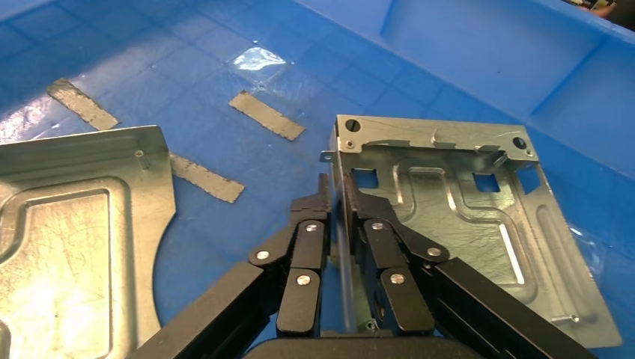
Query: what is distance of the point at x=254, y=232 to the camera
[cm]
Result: approx. 18.0 cm
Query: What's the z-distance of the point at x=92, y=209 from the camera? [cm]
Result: approx. 17.1 cm
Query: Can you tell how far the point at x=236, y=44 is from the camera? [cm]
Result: approx. 25.5 cm
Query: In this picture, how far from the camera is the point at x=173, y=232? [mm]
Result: approx. 172 mm
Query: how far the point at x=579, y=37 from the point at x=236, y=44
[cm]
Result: approx. 23.8 cm
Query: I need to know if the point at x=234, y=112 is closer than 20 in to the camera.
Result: yep
